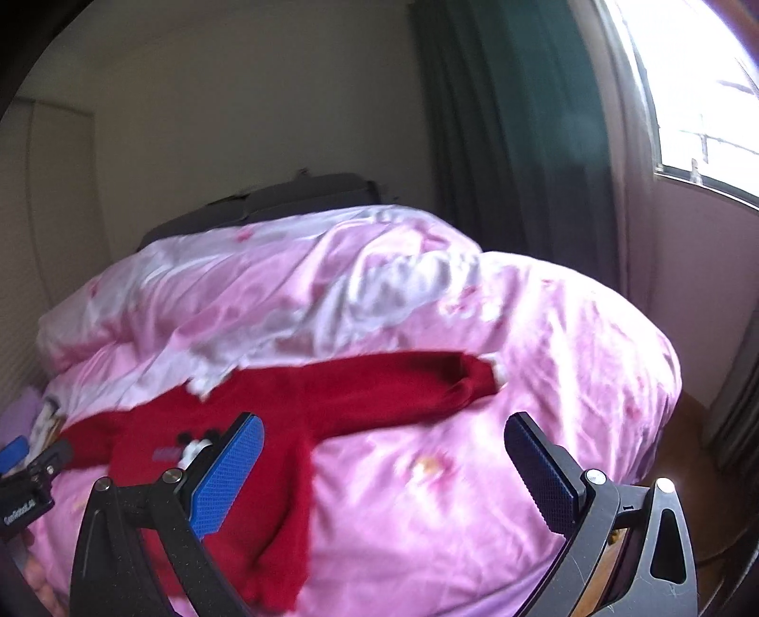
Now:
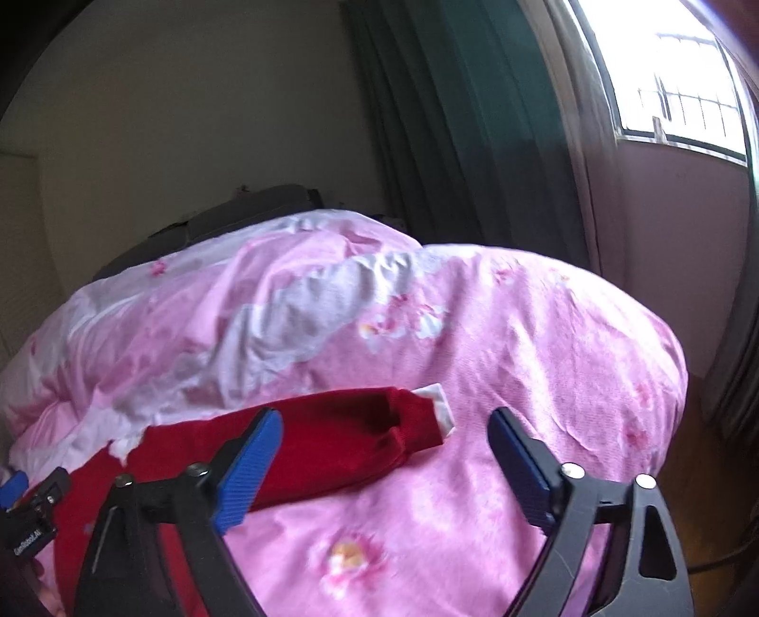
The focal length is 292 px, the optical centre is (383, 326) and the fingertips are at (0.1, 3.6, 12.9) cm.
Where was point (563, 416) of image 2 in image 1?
[581, 387]
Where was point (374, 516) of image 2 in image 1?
[446, 440]
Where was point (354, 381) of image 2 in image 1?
[433, 345]
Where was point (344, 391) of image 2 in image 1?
[425, 351]
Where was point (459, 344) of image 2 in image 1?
[512, 328]
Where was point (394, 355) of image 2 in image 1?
[464, 330]
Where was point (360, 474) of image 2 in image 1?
[437, 410]
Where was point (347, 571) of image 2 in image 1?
[427, 477]
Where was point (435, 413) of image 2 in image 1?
[493, 373]
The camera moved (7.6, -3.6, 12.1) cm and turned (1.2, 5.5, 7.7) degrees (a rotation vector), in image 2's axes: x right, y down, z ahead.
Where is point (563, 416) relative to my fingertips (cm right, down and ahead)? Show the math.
Match in image 1: (581, 387)
Lens distortion: too large to triangulate
Estimated depth ≈ 26.7 cm
Right of the camera ≈ 19.9 cm
Down from the camera ≈ 9.9 cm
Offset = (right, down, depth) − fingertips = (19.9, 9.9, 26.7) − (0.1, 3.6, 12.9) = (19.8, 6.3, 13.8) cm
Would the fingertips close on that exact spot? no
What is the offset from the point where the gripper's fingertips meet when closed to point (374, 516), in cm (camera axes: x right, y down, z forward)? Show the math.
Match in image 1: (446, 440)
Lens distortion: too large to triangulate
Estimated depth ≈ 23.7 cm
Right of the camera ≈ -0.8 cm
Down from the camera ≈ 18.2 cm
Offset = (right, down, depth) − fingertips = (-0.8, 18.2, 23.7) − (0.1, 3.6, 12.9) = (-0.9, 14.6, 10.8) cm
Would the fingertips close on that exact spot? no
